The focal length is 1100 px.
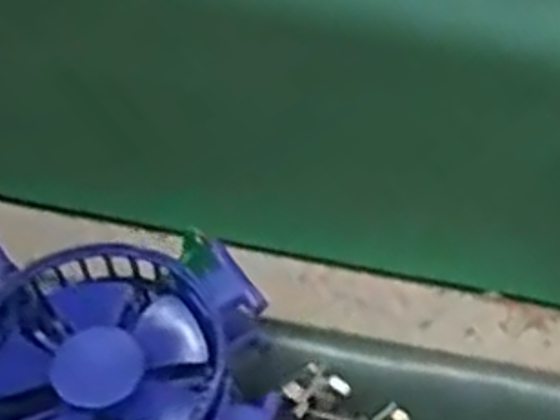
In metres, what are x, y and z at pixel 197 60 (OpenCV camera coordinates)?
(-0.052, -0.097, 0.729)

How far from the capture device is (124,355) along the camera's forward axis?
0.423m

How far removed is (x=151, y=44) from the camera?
29.06 inches

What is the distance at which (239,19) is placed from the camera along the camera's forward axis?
0.733 metres

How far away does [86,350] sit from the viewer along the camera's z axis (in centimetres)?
42.2

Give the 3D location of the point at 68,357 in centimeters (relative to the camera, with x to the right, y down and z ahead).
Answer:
(-7.5, 5.3, 42.1)

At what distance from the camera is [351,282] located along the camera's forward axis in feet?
1.826

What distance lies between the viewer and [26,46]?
0.758m

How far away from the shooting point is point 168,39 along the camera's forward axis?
0.740 metres

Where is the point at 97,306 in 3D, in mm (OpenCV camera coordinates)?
(-69, 37, 445)

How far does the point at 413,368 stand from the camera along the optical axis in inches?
19.88

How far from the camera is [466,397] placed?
50.0 centimetres

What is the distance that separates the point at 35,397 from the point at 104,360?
0.087 ft
